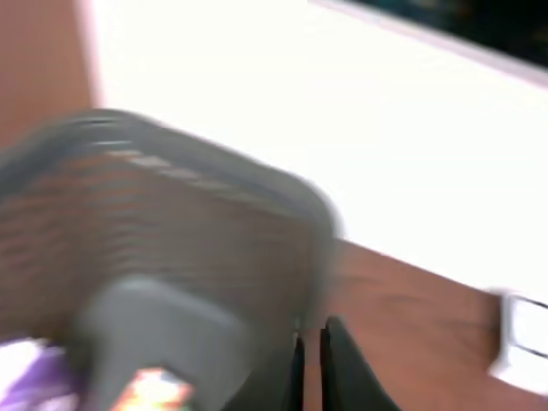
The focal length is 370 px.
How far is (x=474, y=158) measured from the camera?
1.660 ft

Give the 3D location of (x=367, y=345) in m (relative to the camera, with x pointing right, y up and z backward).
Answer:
(0.143, -0.215, -0.556)

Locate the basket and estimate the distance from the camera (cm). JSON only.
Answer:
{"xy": [170, 228], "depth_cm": 45.9}

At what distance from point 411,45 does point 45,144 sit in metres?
0.418

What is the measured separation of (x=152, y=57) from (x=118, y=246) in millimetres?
298

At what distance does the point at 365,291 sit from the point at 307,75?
1.195 ft

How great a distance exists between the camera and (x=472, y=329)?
602mm

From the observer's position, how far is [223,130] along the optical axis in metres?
0.632

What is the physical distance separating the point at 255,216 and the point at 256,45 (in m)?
0.267

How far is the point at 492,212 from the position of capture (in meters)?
0.549

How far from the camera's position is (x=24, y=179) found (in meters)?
0.352

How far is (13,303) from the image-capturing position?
38.8 cm

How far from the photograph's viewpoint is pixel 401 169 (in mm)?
559

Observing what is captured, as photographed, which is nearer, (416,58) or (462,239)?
(416,58)

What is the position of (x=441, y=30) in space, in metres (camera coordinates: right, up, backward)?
(0.210, 0.220, -0.445)

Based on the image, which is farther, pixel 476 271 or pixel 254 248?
pixel 476 271

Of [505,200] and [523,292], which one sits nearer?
[505,200]

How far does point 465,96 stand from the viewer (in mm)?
460

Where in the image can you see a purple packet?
(10, 371)
